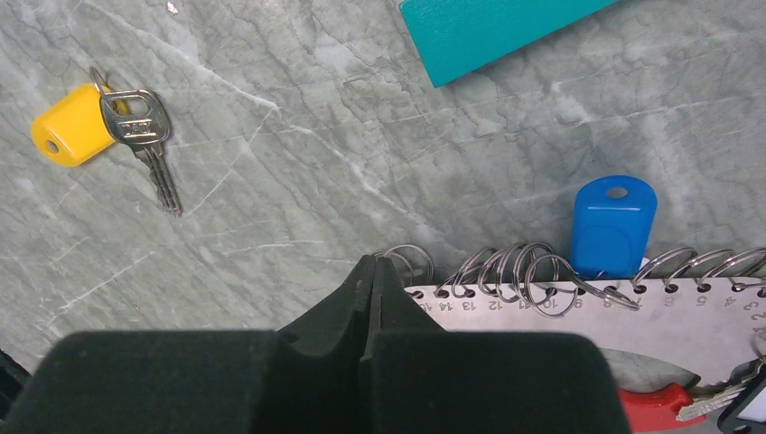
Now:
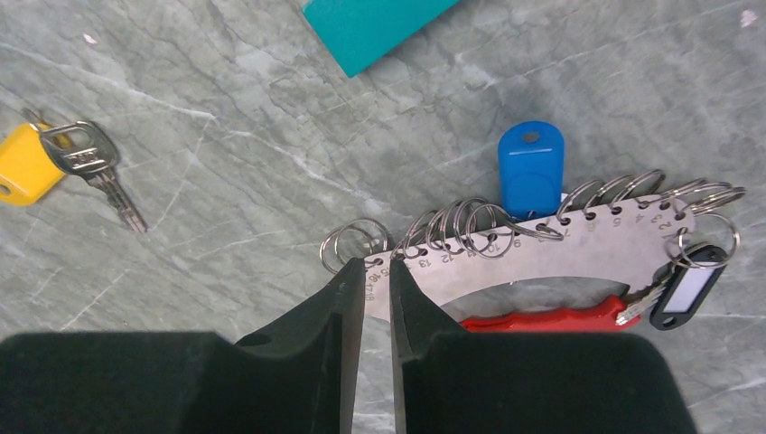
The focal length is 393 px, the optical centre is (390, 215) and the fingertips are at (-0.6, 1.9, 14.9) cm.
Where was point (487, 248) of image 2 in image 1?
[544, 303]
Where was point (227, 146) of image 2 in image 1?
[283, 141]
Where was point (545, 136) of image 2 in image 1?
[634, 194]
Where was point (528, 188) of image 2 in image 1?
[604, 244]
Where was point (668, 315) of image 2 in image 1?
[743, 421]
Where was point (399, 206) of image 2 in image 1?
[453, 238]
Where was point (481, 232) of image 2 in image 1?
[540, 284]
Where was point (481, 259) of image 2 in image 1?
[535, 314]
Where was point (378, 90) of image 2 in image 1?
[458, 108]
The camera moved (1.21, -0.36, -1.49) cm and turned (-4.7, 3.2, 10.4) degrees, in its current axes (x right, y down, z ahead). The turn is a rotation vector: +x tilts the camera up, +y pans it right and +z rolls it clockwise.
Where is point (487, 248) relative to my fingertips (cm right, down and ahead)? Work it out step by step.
Same point in image 1: (544, 303)
Lens distortion: small
Corrected for the turn = (544, 303) rotated by (4.7, -3.2, -10.4) degrees = (528, 242)
Shift in x = 528 − 487 = 41 px
Pixels from centre = 528 − 390 = 138 px
Depth = (focal length × move right − pixels from centre × move ahead) ÷ shift = (393 × 1.21 − 138 × (-1.49)) ÷ 41 = (475.53 − (-205.62)) ÷ 41 = 681.15 ÷ 41 = 16.6 cm
Right of the camera = (x − centre x) × depth ÷ focal length = (487 − 390) × 16.6 ÷ 393 = 4.1 cm
Down from the camera = (y − centre y) × depth ÷ focal length = (248 − 215) × 16.6 ÷ 393 = 1.4 cm
Offset = (right, down, depth) − fingertips = (4.1, 1.4, 16.6) − (-0.6, 1.9, 14.9) = (4.7, -0.5, 1.7) cm
Between the fingers? maybe
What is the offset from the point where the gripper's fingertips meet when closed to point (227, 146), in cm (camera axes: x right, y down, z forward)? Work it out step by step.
Same point in image 1: (283, 141)
Lens distortion: small
Corrected for the turn = (283, 141) rotated by (4.7, -3.2, -10.4) degrees = (242, 129)
Shift in y = 129 − 146 = -17 px
Pixels from centre = 129 − 215 = -86 px
Depth = (focal length × move down − pixels from centre × move ahead) ÷ shift = (393 × (-0.36) − (-86) × (-1.49)) ÷ (-17) = (-141.48 − 128.14) ÷ (-17) = -269.62 ÷ (-17) = 15.9 cm
Right of the camera = (x − centre x) × depth ÷ focal length = (227 − 390) × 15.9 ÷ 393 = -6.6 cm
Down from the camera = (y − centre y) × depth ÷ focal length = (146 − 215) × 15.9 ÷ 393 = -2.8 cm
Offset = (right, down, depth) − fingertips = (-6.6, -2.8, 15.9) − (-0.6, 1.9, 14.9) = (-6.0, -4.7, 1.0) cm
Between the fingers? no
